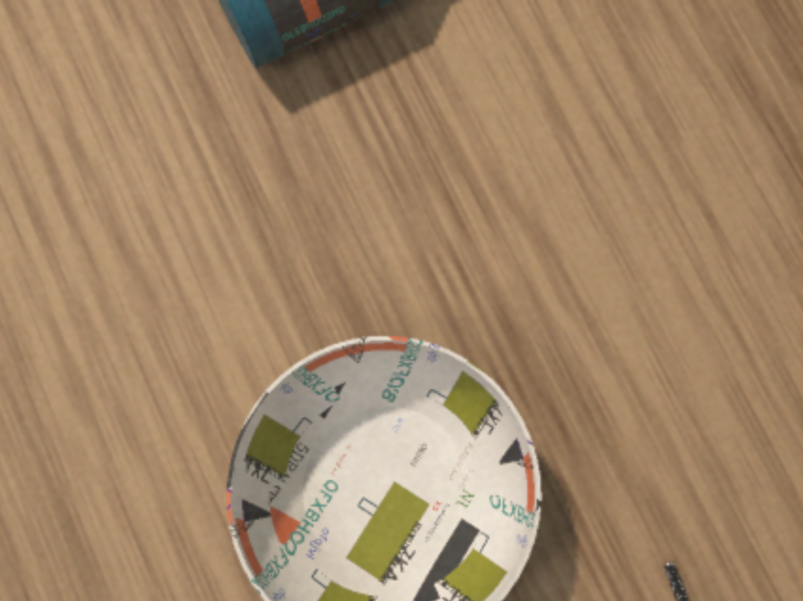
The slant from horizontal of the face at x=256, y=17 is 46 degrees.
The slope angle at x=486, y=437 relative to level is 52 degrees.
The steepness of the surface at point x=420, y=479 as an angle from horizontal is 0 degrees.
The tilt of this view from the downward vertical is 12 degrees.
